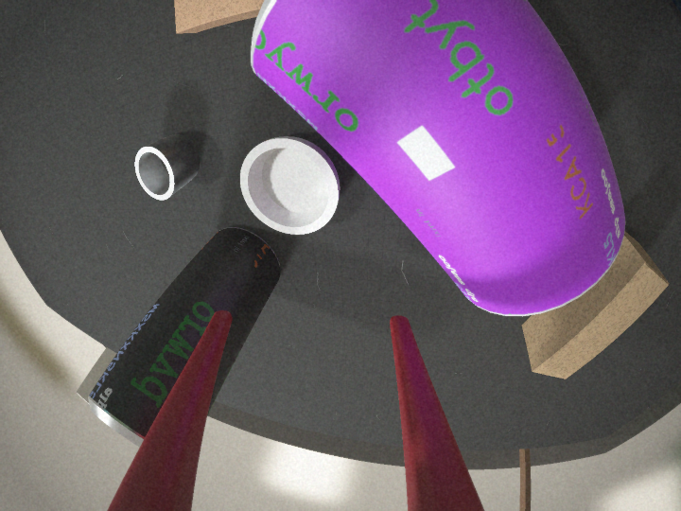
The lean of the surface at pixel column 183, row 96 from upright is 90 deg.
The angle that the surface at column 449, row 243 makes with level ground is 39 deg.
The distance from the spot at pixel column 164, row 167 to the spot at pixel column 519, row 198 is 182 mm.
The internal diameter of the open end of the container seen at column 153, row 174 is 27 mm.
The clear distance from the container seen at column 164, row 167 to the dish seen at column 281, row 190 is 36 mm.
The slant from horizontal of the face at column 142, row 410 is 90 deg.
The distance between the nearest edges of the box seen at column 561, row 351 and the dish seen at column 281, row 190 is 145 mm.
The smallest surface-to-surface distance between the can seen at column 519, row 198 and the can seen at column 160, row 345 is 89 mm.
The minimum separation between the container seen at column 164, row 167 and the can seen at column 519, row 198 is 79 mm.
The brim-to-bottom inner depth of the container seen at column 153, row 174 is 19 mm.
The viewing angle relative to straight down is 40 deg.
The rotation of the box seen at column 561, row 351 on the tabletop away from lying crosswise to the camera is 75 deg.
